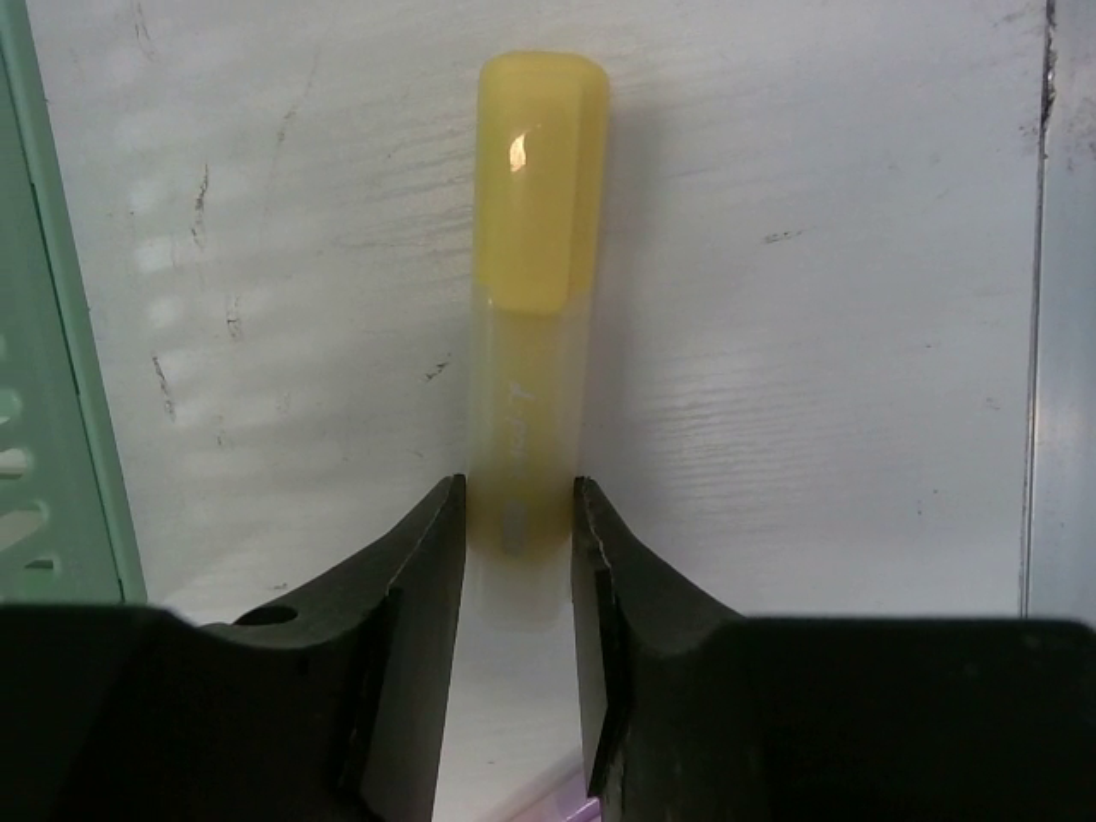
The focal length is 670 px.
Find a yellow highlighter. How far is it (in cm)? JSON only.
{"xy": [542, 101], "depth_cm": 11.4}
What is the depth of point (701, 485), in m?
0.152
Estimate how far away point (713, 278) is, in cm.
13.8
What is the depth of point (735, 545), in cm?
15.6
